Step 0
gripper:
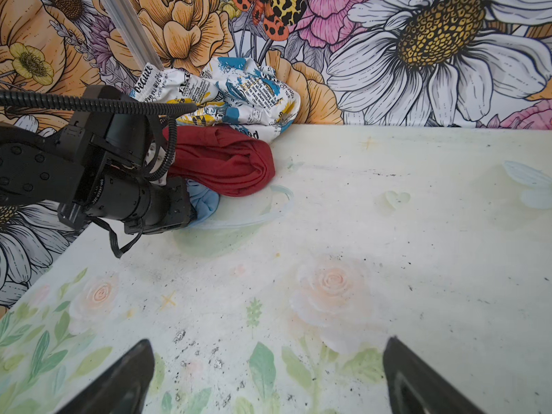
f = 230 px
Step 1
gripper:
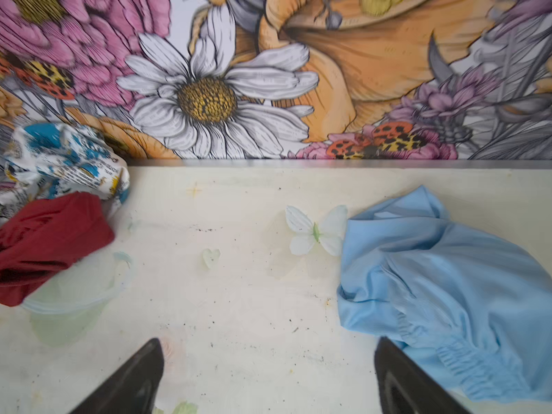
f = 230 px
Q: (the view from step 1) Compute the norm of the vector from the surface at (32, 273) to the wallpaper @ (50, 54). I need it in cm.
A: 36.0
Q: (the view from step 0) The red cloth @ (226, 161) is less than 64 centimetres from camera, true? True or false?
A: true
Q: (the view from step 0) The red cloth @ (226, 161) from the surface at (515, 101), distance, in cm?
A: 46.8
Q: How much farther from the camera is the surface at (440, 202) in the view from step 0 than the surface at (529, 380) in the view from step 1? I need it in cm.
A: 13.2
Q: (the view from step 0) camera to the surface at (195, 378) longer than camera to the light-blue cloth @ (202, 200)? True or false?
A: false
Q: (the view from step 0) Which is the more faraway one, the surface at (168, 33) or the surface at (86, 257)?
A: surface at (168, 33)
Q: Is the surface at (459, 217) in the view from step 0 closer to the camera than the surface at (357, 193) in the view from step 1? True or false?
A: true
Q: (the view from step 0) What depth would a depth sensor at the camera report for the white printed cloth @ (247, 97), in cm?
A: 46.7
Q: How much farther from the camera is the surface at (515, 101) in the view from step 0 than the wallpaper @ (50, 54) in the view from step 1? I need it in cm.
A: 6.4
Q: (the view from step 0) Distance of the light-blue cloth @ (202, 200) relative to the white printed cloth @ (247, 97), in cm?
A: 21.2
